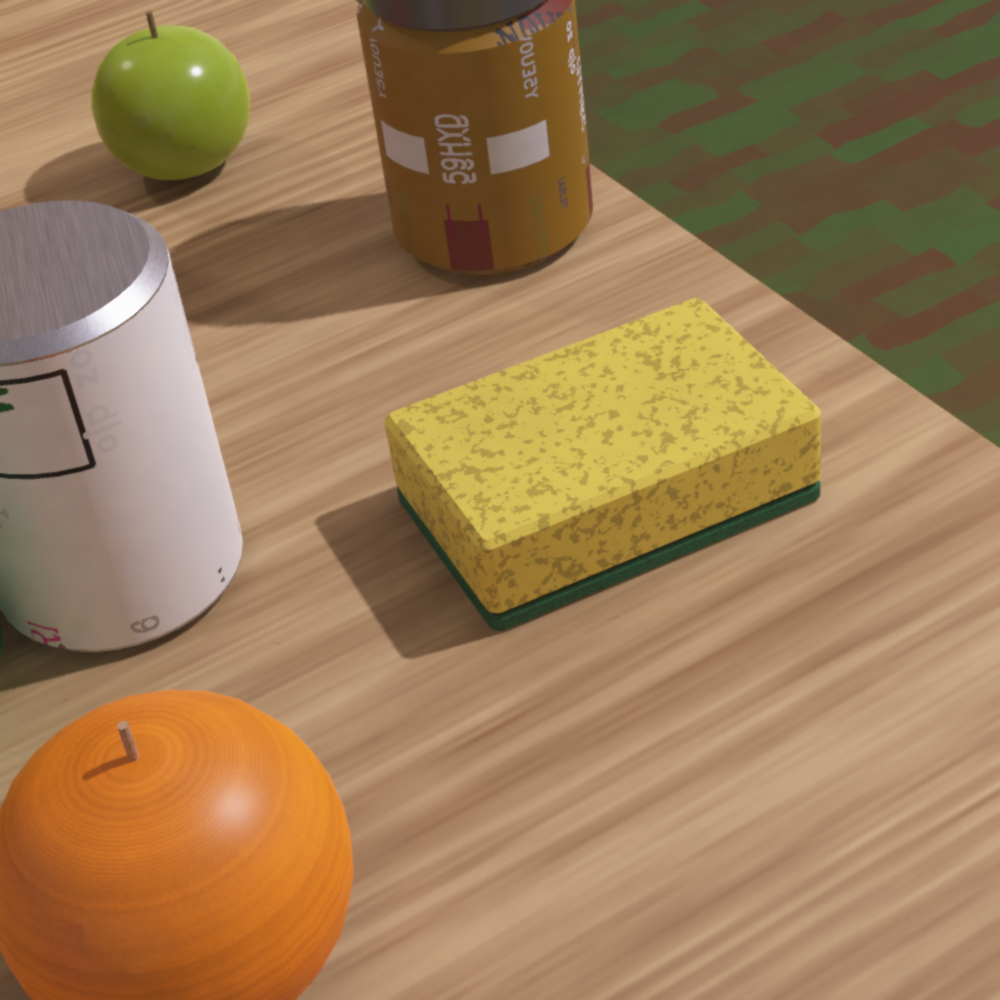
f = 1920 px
Looking at this photo, what's the depth of the sponge? No need to be exact. -> 0.54m
The sponge — real length? No need to be exact. -> 0.12m
